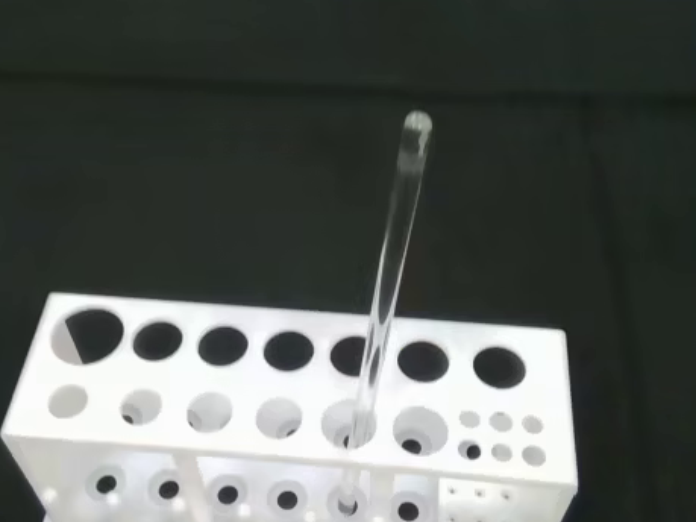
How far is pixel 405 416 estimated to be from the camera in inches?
15.10

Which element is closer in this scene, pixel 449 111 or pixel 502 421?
pixel 502 421

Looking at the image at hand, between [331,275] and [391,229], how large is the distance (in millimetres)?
241

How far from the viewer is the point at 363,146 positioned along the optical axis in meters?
0.587

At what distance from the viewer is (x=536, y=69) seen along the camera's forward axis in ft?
2.080

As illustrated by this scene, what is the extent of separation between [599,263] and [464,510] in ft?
0.589

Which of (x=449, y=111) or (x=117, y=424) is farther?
(x=449, y=111)

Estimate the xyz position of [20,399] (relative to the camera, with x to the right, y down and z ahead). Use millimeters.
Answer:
(-134, 57, 378)

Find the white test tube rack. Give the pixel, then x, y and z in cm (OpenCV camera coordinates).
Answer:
[288,452], at (-2.3, 7.5, 36.2)

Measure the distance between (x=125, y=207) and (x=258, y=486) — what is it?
201 millimetres

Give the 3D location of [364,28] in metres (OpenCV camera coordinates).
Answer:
(0.012, -0.167, 0.659)

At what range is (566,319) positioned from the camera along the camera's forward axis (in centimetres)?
51.0

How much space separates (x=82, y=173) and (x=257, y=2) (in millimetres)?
199

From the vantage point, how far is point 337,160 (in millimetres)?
580

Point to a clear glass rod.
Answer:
(387, 269)

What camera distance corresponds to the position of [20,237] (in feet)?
1.767

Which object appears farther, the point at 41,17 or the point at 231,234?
the point at 41,17

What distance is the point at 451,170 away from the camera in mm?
576

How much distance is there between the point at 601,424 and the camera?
473 millimetres
